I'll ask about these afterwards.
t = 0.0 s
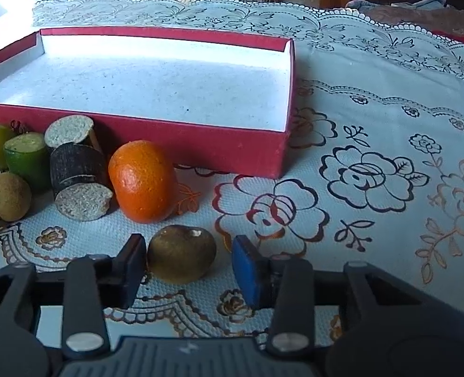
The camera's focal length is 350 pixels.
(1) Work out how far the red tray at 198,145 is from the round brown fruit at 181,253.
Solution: 8.2 cm
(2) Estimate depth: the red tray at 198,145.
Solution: 20.9 cm
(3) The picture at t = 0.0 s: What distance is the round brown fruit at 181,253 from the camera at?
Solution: 14.7 cm
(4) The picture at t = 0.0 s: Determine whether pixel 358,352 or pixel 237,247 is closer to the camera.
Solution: pixel 358,352
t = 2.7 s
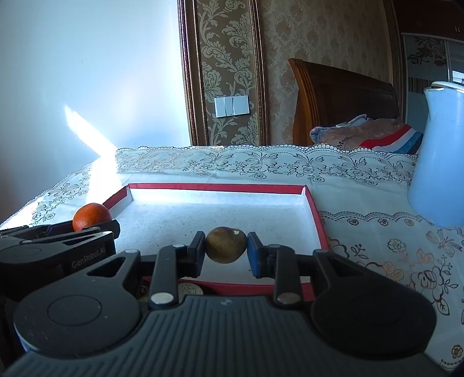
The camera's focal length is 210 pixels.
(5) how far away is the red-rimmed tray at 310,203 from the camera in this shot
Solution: 28.4 cm
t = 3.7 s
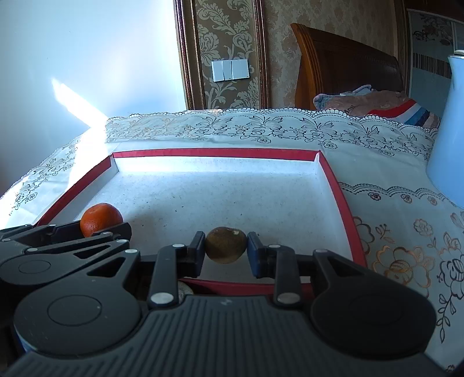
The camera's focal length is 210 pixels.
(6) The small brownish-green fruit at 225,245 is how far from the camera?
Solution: 12.5 cm
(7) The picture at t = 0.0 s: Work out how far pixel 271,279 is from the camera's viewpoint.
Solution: 9.7 cm
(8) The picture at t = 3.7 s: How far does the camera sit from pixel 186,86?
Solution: 77.1 cm
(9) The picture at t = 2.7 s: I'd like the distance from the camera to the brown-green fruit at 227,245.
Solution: 12.6 cm
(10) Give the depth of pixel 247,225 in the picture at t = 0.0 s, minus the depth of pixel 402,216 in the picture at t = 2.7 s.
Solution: -6.9 cm
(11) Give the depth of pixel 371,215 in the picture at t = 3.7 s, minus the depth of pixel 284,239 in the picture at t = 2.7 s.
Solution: -6.5 cm
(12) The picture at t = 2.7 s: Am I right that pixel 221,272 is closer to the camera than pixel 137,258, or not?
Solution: no
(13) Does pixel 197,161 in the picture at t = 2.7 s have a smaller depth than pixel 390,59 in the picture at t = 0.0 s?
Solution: no
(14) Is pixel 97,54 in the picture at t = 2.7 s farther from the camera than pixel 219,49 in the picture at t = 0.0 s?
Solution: yes
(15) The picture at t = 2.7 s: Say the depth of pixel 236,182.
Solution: 42.8 cm
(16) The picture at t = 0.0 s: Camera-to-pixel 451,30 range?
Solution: 100.4 cm
